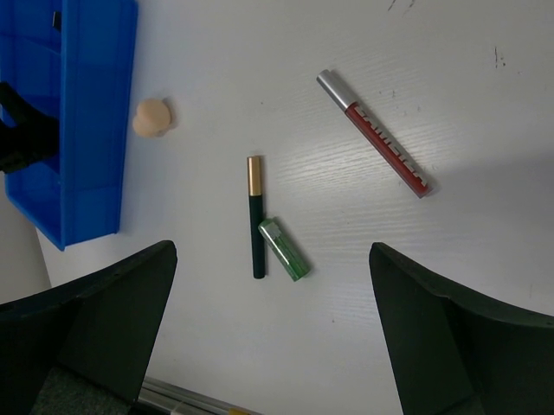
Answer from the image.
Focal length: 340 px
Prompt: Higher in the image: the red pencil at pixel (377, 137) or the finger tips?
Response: In the image, the red pencil at pixel (377, 137) appears higher than the finger tips.

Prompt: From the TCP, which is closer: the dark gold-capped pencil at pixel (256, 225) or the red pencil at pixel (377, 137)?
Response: Of the dark gold-capped pencil at pixel (256, 225) and the red pencil at pixel (377, 137), the manipulator's fingertips sit nearer to the red pencil.

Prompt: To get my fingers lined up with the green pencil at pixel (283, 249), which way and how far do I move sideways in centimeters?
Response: To line the gripper up with the green pencil at pixel (283, 249), it needs to move 0.4 centimetres right.

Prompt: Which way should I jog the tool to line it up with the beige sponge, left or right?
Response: Aligning the TCP with the beige sponge requires a shift to the left.

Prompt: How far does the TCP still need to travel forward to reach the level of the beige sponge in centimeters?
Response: The beige sponge lies ahead of the gripper tips, along the gripper axis, by 25.2 centimetres.

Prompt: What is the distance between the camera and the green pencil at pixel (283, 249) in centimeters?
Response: The range from the camera to the green pencil at pixel (283, 249) is 33.5 centimetres.

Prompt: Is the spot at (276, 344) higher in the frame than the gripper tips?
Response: No.

